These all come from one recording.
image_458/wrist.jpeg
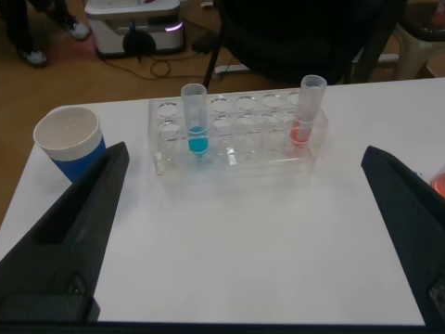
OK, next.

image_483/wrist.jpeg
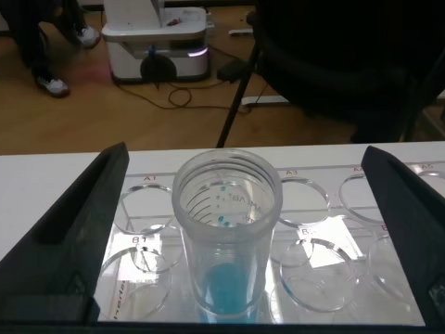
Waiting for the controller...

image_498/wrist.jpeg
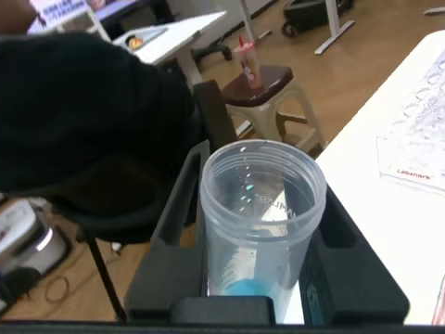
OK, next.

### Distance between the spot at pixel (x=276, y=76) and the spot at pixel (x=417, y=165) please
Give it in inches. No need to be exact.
39

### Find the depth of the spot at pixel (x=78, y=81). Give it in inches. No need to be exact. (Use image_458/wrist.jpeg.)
70

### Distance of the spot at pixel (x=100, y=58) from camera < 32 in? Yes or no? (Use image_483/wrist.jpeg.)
no

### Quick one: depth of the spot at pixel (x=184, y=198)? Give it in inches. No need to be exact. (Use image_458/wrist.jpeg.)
16

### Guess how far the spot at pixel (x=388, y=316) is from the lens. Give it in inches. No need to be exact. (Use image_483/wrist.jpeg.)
6

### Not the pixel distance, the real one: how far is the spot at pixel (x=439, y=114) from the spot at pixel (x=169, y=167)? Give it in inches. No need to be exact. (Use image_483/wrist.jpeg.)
56

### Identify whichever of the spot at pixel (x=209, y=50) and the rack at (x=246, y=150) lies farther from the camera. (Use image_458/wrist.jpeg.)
spot at pixel (x=209, y=50)

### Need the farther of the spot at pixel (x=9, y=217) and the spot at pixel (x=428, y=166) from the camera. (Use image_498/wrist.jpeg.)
spot at pixel (x=9, y=217)

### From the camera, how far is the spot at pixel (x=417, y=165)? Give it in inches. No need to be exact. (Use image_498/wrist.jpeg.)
15

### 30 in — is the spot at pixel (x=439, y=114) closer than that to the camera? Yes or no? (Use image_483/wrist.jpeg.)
no

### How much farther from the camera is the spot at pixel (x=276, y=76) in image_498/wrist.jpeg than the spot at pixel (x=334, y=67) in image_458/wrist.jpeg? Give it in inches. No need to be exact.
10

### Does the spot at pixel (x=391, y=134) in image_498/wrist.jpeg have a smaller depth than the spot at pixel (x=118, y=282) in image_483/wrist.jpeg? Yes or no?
no

